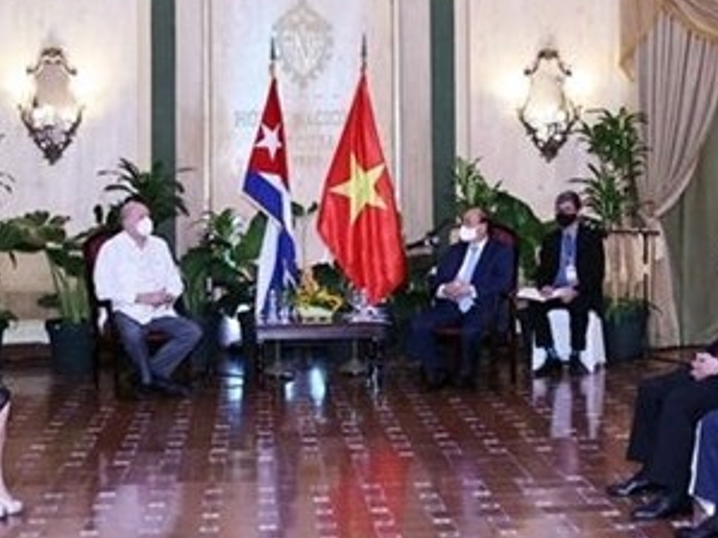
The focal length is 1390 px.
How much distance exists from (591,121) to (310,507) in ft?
19.4

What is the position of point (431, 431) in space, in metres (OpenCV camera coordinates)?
(0.42, 0.94, 8.10)

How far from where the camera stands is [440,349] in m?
9.81

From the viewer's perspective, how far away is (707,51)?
1144 cm

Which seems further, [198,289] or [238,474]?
[198,289]

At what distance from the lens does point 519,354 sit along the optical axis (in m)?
10.9

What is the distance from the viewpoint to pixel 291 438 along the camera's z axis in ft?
26.1

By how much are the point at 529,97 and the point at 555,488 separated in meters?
5.29

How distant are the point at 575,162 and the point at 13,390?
15.8ft

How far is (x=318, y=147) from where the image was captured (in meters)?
11.4

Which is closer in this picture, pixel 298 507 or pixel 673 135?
pixel 298 507

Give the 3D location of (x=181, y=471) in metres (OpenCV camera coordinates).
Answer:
(-0.90, 1.03, 7.06)

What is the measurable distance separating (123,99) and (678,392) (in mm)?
6109

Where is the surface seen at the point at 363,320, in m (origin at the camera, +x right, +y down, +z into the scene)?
(0.03, 0.35, 9.37)

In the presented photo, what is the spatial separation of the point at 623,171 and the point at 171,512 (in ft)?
19.7

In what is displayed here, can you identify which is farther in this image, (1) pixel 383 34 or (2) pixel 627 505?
(1) pixel 383 34

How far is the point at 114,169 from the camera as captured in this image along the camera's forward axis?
432 inches

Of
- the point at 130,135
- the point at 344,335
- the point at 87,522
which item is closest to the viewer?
the point at 87,522

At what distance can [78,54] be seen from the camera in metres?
10.9

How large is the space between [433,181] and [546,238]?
51.9 inches

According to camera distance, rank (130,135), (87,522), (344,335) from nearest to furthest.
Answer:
(87,522) < (344,335) < (130,135)

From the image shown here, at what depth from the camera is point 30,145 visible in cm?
1087

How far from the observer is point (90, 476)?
695 centimetres
